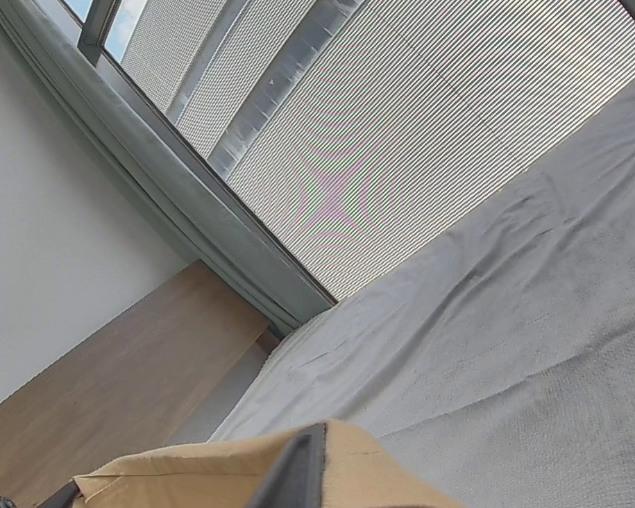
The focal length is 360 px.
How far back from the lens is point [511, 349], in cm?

35.2

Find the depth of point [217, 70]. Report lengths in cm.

122.1

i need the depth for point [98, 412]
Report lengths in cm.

88.6

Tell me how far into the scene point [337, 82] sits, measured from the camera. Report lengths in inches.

41.8

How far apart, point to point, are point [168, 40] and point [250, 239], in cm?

88.0

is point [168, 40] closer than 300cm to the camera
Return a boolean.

True

